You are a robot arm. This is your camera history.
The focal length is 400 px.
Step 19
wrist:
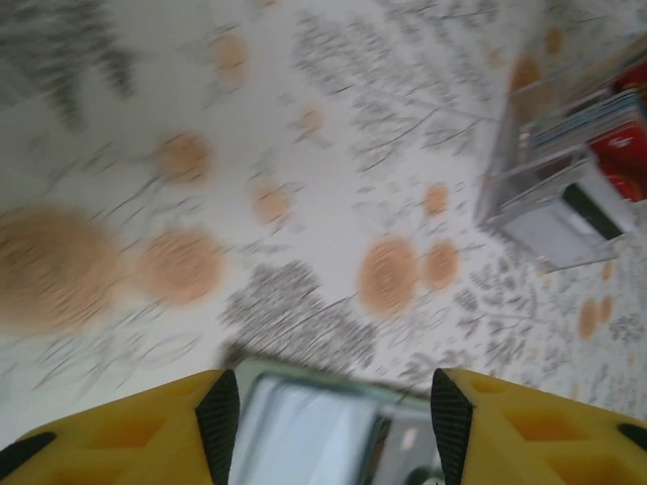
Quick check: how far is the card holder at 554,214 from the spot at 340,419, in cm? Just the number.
17
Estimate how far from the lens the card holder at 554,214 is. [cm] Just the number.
24
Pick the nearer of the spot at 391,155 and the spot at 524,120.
spot at 391,155
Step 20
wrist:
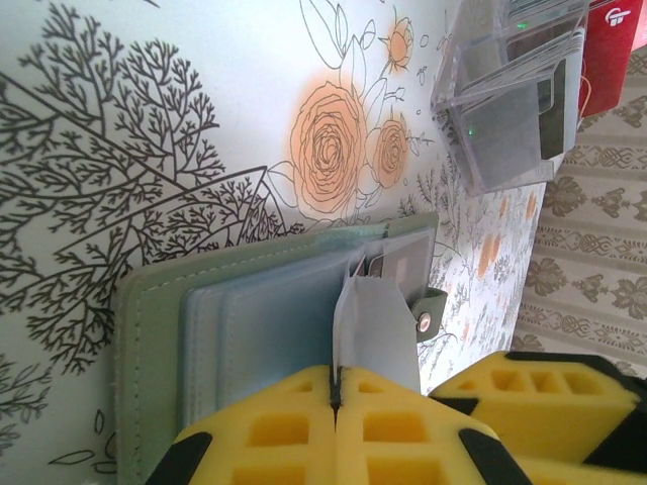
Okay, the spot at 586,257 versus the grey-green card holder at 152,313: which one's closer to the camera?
grey-green card holder at 152,313
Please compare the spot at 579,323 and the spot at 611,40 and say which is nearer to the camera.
spot at 611,40
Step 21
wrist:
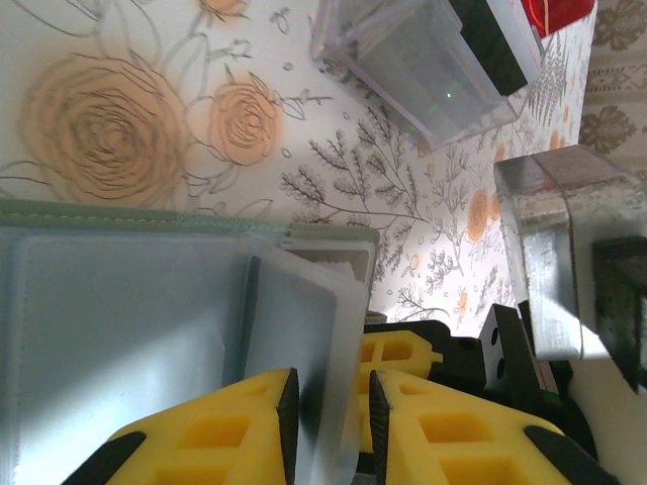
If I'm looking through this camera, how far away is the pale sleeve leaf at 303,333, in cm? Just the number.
10
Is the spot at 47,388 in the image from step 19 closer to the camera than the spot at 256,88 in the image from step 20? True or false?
False.
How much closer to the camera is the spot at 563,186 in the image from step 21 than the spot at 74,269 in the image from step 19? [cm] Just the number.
4
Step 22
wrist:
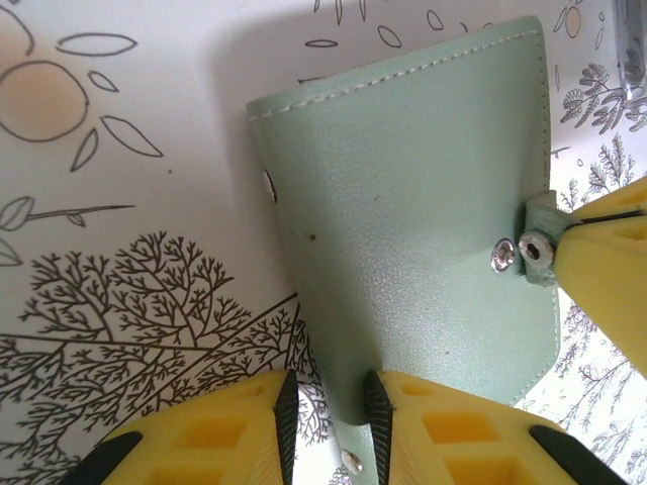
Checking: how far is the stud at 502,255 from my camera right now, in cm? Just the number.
10
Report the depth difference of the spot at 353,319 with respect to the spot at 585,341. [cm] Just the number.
-10
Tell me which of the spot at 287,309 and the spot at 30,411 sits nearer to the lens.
spot at 30,411
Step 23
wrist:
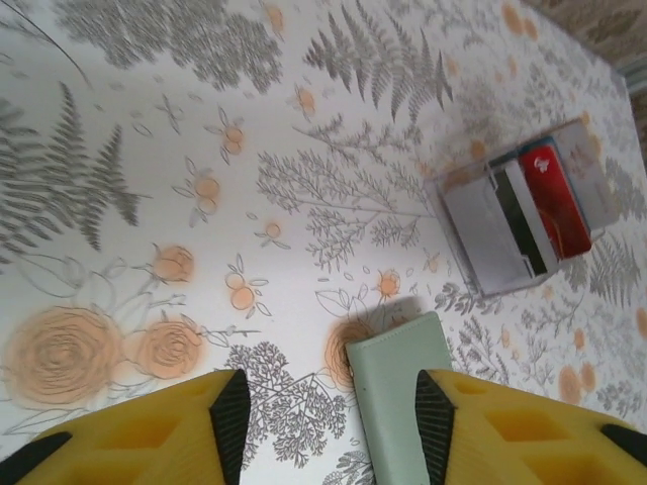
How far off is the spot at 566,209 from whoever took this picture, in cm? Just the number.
29
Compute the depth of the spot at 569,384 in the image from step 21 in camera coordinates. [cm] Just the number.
12
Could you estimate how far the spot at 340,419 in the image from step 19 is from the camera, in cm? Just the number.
19
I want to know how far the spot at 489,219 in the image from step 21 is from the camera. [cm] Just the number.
32
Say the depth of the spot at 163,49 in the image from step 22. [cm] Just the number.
7
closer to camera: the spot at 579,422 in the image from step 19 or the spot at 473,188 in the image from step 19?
spot at 579,422 in the image from step 19
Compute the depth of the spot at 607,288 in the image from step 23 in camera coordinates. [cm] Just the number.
46
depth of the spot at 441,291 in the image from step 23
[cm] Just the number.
29
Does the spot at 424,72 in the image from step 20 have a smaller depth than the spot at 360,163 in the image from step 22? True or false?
False.
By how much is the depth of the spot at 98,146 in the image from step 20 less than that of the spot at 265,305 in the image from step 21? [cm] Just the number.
6
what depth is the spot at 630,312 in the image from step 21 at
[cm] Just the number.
7
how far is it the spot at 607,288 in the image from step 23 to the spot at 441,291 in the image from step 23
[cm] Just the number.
29
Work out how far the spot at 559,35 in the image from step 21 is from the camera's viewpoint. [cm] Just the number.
39
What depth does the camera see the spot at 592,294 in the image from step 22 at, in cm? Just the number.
8
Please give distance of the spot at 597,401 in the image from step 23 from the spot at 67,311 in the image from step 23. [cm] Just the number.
47
